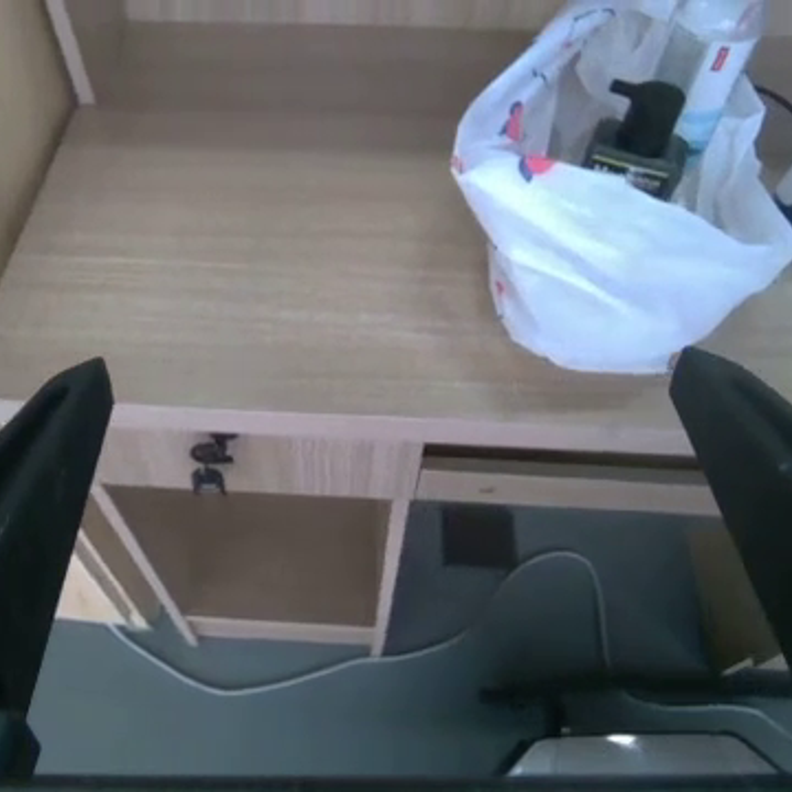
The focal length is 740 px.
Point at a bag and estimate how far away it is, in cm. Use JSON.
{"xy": [625, 271], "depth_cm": 43.5}
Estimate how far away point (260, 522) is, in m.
1.091
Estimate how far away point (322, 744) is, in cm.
102.9
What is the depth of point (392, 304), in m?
0.528
